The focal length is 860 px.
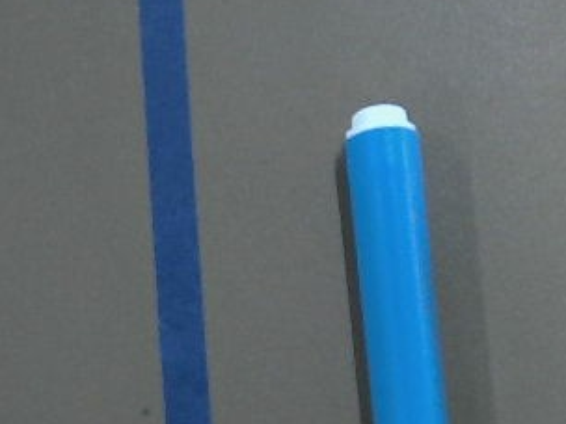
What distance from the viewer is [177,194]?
0.633ft

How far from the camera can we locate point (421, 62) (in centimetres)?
19.6

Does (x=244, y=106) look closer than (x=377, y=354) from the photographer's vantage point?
No

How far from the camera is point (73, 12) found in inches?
7.94

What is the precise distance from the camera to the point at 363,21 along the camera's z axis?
19.8 cm

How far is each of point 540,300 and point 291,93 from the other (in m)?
0.072

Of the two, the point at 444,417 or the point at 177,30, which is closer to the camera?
the point at 444,417

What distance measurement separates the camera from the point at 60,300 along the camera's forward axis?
0.623ft

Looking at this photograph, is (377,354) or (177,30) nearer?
(377,354)

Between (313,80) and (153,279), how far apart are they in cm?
5.7

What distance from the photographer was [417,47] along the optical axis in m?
0.196

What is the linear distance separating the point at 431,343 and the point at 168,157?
0.071m

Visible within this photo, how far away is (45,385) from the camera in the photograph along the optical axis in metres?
0.187

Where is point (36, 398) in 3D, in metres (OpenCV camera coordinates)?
(-0.054, 0.041, 0.186)

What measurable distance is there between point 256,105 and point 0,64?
0.058 m

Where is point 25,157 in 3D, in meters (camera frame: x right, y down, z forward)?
(-0.057, -0.012, 0.196)

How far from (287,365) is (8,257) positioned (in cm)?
6.6

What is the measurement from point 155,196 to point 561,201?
9.0 centimetres

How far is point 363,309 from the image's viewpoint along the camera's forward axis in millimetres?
180

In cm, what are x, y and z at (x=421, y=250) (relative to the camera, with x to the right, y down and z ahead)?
(2.9, 0.8, 17.6)

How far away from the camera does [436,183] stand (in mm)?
191
